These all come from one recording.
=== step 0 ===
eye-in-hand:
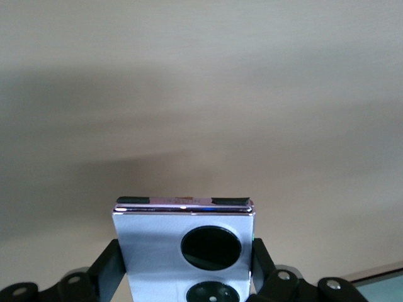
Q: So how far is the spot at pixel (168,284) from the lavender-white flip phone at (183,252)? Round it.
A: Looks like 3 centimeters.
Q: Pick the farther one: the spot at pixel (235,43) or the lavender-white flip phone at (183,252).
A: It's the spot at pixel (235,43).
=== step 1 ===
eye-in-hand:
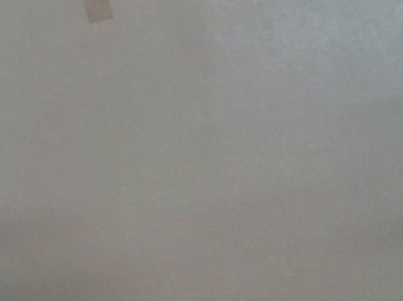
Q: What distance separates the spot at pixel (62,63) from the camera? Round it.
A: About 53 centimeters from the camera.
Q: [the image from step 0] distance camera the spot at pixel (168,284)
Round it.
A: It's roughly 14 centimeters from the lens.
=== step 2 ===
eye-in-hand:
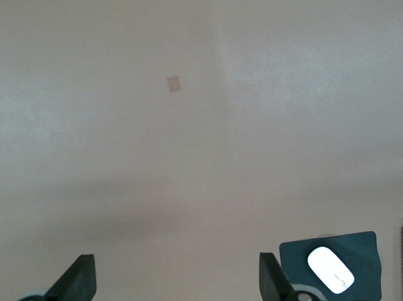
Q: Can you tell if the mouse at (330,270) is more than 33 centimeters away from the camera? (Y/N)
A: Y
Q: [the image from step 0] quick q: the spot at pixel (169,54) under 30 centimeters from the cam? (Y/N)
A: Y
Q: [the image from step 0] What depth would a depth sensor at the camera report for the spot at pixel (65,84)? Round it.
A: Maybe 20 centimeters.
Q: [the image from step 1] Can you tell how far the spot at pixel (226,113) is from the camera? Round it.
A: 55 centimeters, roughly.
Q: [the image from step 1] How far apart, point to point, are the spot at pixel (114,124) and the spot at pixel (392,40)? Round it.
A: Straight line: 28 centimeters.
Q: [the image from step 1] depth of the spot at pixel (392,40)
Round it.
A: Looks like 56 centimeters.
